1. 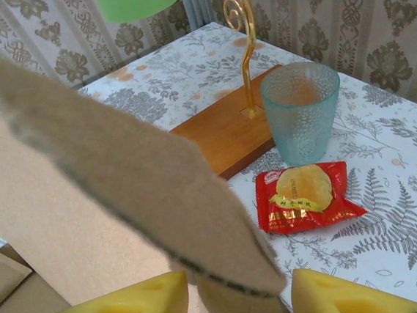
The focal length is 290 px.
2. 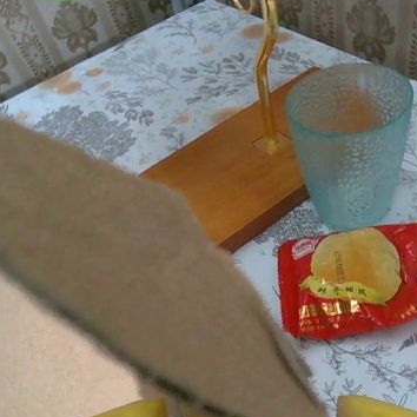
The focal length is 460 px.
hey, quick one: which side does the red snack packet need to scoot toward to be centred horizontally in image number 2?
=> left
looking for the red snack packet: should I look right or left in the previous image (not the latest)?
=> right
